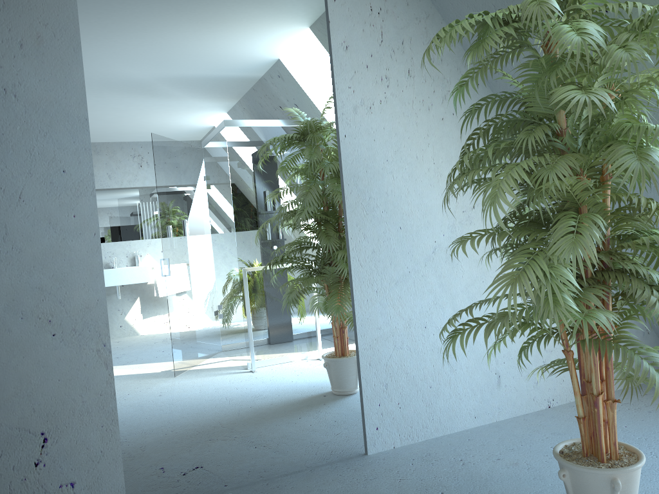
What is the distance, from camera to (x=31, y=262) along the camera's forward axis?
7.23 ft

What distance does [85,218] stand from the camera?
228 cm

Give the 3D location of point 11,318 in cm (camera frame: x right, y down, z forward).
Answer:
(-121, 27, 218)

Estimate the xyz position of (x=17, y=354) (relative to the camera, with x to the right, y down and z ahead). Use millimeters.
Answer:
(-1194, 409, 2181)

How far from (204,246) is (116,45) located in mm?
902

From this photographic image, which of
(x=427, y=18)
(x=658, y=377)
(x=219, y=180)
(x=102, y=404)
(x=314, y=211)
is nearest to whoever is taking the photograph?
(x=658, y=377)

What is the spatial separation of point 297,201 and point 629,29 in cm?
149

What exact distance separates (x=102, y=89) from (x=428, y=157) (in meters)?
1.55

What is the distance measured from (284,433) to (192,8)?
1933 mm

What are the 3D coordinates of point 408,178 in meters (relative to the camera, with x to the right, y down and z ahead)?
(0.40, -0.34, 2.86)

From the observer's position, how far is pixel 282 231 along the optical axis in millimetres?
2619

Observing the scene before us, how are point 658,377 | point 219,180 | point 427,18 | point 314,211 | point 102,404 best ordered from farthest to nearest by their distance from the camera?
point 427,18
point 314,211
point 219,180
point 102,404
point 658,377

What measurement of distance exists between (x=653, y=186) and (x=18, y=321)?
9.39 ft

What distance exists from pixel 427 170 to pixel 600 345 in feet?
4.56

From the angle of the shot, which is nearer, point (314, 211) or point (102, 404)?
point (102, 404)

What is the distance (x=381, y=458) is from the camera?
2.70 m

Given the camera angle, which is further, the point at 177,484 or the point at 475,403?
the point at 475,403

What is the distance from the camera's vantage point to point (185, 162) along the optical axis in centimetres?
245

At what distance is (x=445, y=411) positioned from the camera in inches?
115

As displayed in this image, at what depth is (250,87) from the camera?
257cm

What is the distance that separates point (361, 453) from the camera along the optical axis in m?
2.76

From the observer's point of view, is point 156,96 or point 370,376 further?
point 370,376

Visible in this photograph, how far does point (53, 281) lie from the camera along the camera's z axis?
2232mm
